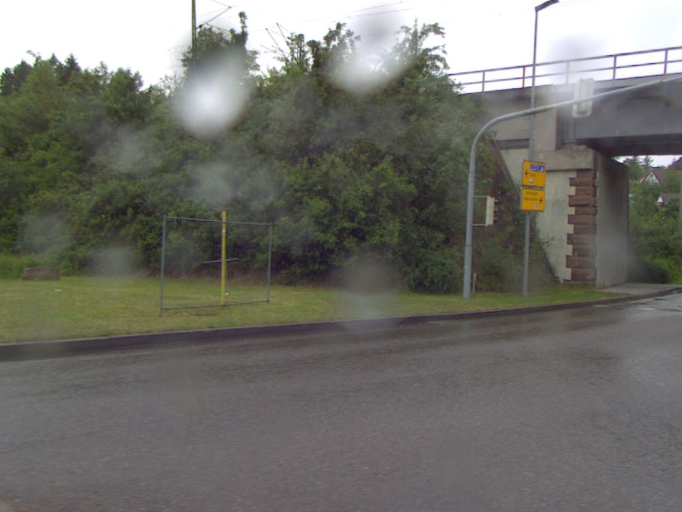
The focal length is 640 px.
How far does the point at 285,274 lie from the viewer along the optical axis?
69.7 ft

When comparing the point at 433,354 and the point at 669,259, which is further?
the point at 669,259

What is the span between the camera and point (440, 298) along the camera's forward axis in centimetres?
1938

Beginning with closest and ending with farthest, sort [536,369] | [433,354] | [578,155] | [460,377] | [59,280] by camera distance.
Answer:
[460,377] → [536,369] → [433,354] → [59,280] → [578,155]

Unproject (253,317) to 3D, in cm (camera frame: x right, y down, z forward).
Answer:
(-169, 115, 1225)

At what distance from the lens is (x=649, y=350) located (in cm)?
1145

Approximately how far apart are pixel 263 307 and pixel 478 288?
12.5 m

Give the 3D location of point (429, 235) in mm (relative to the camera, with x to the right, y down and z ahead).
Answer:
(3078, -684, 22890)

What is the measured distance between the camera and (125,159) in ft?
81.3

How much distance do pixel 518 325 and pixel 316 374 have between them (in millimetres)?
8089

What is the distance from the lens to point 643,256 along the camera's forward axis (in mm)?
38329

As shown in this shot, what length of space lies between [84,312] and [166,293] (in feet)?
15.6

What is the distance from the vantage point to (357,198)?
68.2ft

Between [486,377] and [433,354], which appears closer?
[486,377]

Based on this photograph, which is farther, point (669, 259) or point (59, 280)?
point (669, 259)

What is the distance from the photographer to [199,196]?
74.5 feet

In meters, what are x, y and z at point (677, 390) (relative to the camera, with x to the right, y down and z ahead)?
(4.06, 1.58, 8.05)

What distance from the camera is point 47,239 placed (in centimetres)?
2528

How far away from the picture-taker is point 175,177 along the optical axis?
76.1 feet

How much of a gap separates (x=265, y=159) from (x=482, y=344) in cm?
1442

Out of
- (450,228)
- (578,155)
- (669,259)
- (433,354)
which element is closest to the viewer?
(433,354)

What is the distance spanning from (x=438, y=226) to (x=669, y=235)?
26.9 m

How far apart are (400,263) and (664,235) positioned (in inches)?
1059
